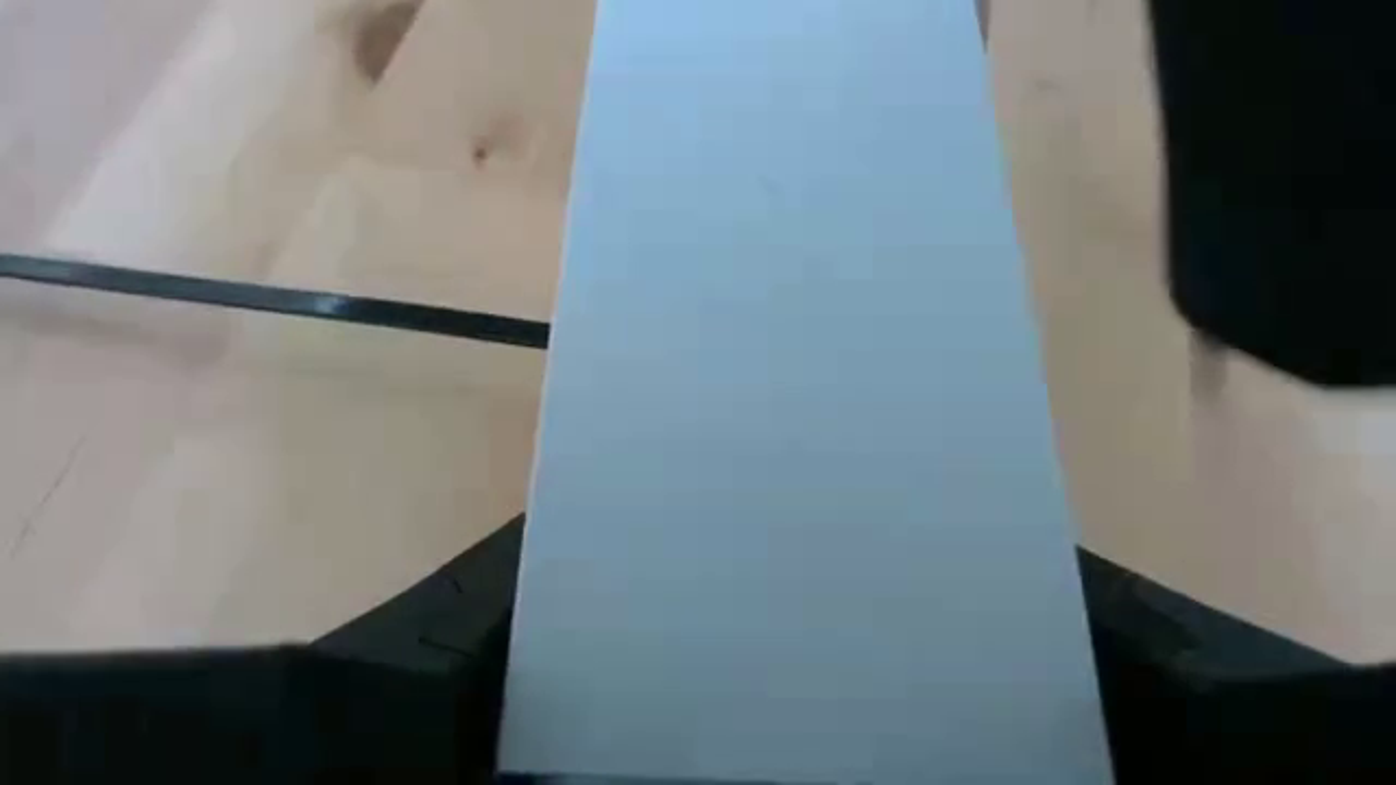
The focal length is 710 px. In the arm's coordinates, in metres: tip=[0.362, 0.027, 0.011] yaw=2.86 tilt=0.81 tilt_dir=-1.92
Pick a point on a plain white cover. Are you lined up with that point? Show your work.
Plain white cover: pixel (801, 618)
Spot straight below the gripper: (769, 521)
Error right in the picture ≈ -0.004 m
Error up in the picture ≈ -0.020 m
Picture right, in the arm's axes = (cos(yaw), sin(yaw)) = (cos(2.86), sin(2.86)) = (-0.961, 0.278)
Picture up, in the arm's axes = (-sin(yaw), cos(yaw)) = (-0.278, -0.961)
Move = error right · picture right + error up · picture up = -0.004 · (-0.961, 0.278) + (-0.020) · (-0.278, -0.961) = (0.009, 0.018) m
Goal = tip + move = (0.362, 0.027) + (0.009, 0.018) = (0.371, 0.045) m
Length of the move = √(0.009² + 0.018²) = 0.02012 m
Lined up (within 0.02 m)? 0.02012 ≥ 0.02, so no
